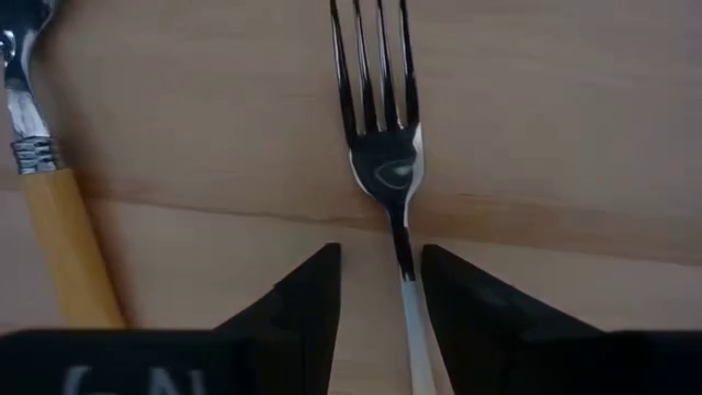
To correct an aim that landed on the fork at (383, 154) when the spoon at (44, 188) was the target, which way in the image should it move, right or left?
A) left
B) right
A
If the hand sits mid-frame, which side of it, left or right, has less room to spare because of the spoon at (44, 188)?
A) left
B) right
A
